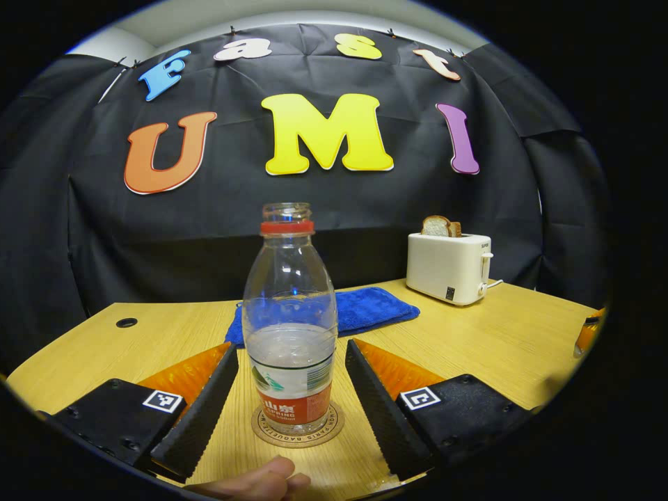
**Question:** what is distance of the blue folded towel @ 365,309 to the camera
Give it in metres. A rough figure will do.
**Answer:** 0.38 m

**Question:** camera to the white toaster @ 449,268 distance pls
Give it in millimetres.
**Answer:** 413 mm

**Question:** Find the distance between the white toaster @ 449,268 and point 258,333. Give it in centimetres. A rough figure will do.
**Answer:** 42 cm

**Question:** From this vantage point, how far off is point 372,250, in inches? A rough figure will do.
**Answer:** 22 in

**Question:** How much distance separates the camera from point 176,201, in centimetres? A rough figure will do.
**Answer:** 43 cm

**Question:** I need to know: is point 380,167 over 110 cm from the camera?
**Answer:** nope

